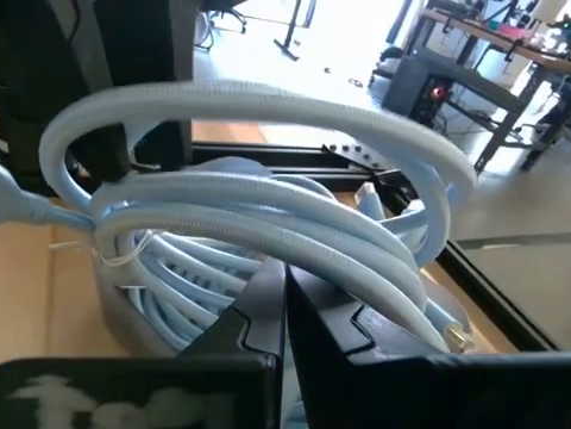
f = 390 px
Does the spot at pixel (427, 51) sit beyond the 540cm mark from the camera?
no
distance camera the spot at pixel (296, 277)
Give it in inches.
3.6in
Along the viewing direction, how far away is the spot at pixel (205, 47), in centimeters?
344.6cm
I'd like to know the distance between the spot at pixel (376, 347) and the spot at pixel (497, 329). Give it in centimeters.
34.2cm
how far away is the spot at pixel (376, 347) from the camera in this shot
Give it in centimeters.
6.2cm
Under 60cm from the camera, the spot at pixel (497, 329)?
yes
